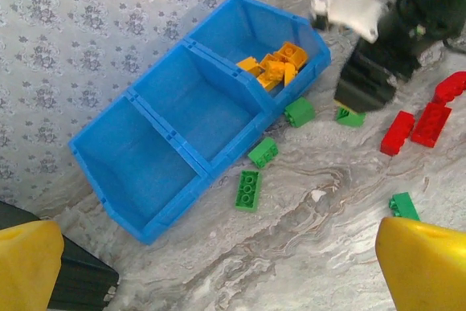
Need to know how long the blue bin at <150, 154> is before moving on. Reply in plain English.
The length of the blue bin at <150, 154> is about 456mm.
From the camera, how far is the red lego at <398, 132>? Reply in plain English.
From the viewpoint of this photo, the red lego at <398, 132> is 462mm away.
